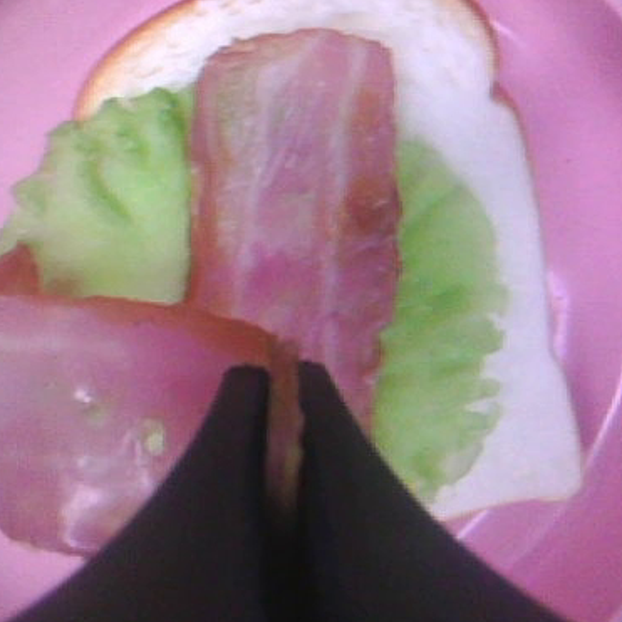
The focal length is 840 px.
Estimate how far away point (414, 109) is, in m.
0.18
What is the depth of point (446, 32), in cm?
17.7
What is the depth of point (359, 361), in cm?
17.9
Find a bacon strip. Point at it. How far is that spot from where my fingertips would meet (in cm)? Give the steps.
Where the fingertips would meet: at (273, 430), depth: about 12.0 cm
Bacon strip: at (292, 136), depth: about 17.0 cm
Ahead = object depth - fingertip depth = 17.0 - 12.0 = 5.0 cm
Right of the fingertips: about 0.4 cm
Down from the fingertips: about -4.7 cm
Distance = sqrt(ahead^2 + right^2 + down^2) = sqrt(5.0^2 + 0.4^2 + (-4.7)^2) = 6.9 cm
